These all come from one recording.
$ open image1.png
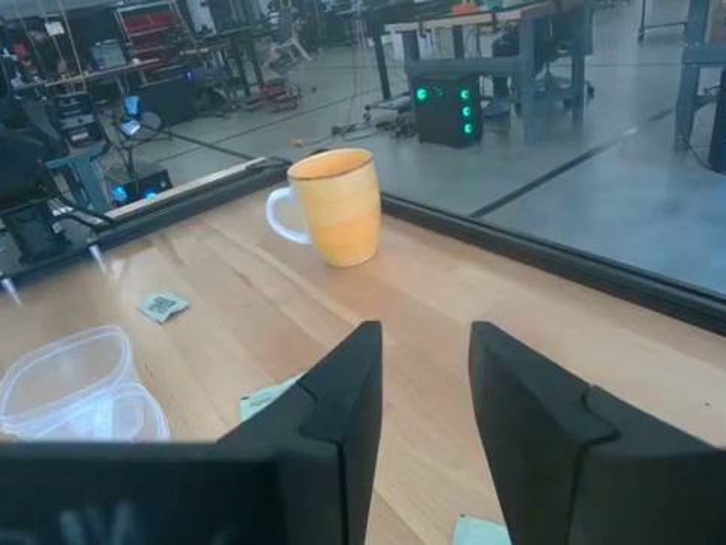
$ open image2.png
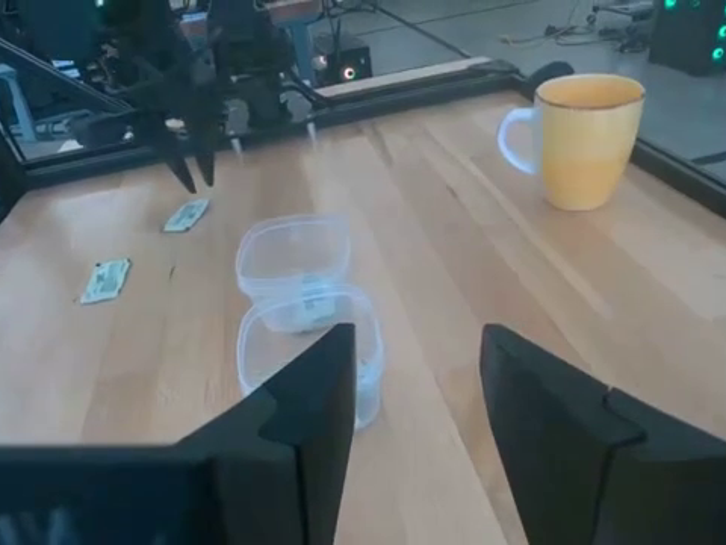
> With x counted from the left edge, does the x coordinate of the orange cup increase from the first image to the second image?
Yes
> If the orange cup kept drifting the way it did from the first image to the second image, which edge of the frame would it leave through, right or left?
Right
